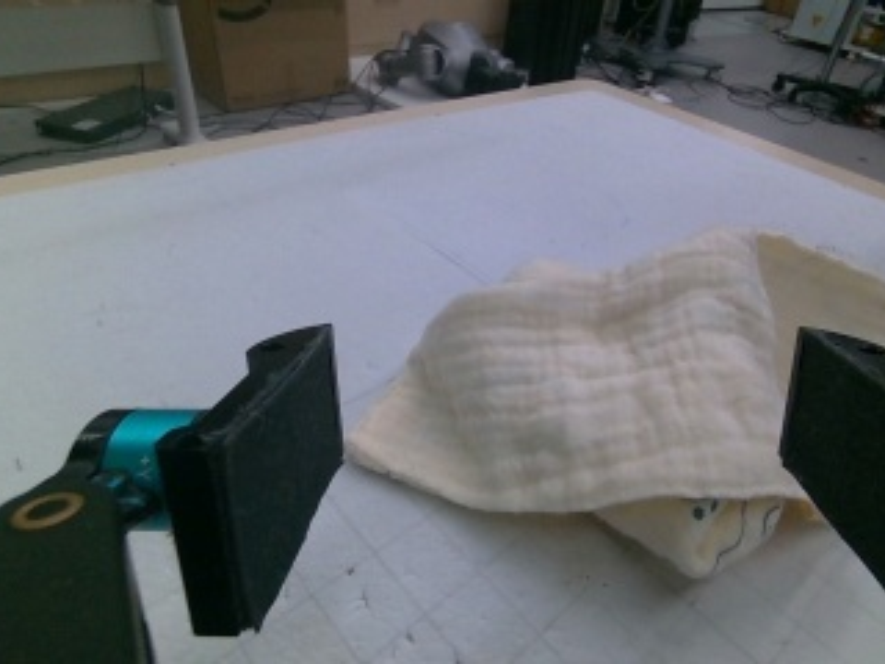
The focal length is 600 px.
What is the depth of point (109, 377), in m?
0.21
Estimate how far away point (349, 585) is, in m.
0.16
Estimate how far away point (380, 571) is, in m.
0.17
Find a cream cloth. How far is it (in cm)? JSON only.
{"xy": [590, 385], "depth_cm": 17.8}
